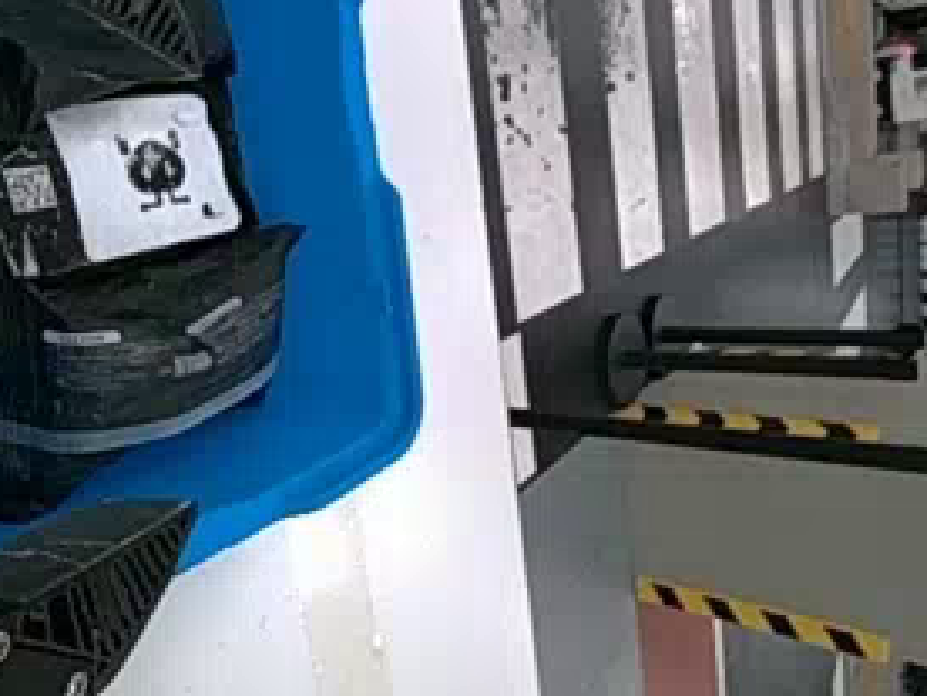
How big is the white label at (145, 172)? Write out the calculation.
Physical size ≈ 5.3 cm
Opposite edges: (124, 98), (167, 246)
Size in the image = √((167 - 124)² + (246 - 98)²) = 154 px
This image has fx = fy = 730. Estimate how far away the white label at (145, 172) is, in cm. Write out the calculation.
Depth = focal length × physical size / size in the image = 730 × 5.3 / 154 = 25.1 cm
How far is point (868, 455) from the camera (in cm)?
137.2
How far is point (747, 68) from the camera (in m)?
3.957
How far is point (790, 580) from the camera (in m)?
2.287
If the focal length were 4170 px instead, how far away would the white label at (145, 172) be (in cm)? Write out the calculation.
Depth = focal length × physical size / size in the image = 4170 × 5.3 / 154 = 143.5 cm
